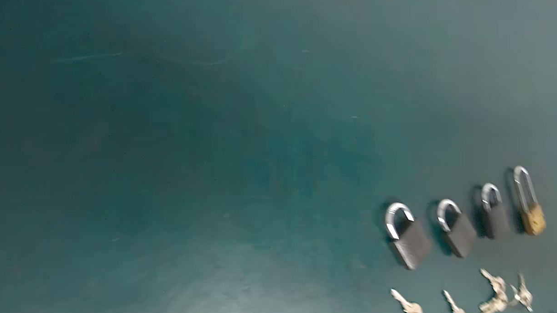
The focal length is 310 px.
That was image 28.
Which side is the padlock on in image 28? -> right
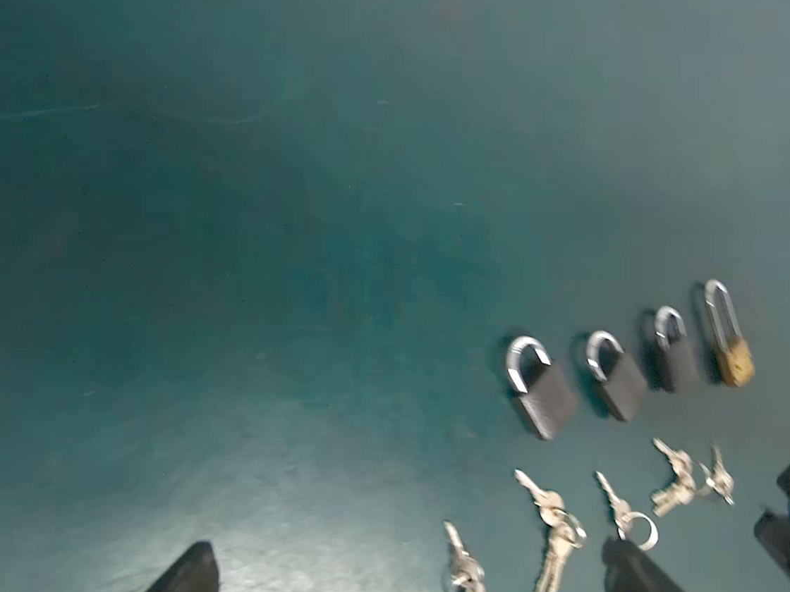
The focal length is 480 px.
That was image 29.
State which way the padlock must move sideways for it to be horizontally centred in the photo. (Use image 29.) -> left
